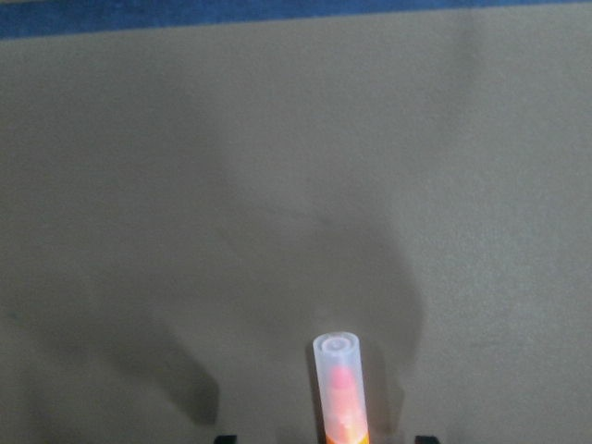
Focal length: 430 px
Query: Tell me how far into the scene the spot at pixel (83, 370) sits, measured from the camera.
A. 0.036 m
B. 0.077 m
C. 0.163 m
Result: C
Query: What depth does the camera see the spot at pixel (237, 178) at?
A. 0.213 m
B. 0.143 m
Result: B
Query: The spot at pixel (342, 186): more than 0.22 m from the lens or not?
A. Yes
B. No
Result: B
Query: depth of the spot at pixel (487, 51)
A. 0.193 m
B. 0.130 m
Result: B
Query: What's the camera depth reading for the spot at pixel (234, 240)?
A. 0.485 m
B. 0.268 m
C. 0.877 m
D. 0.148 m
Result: D
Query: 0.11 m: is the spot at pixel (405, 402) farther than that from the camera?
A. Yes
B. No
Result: A
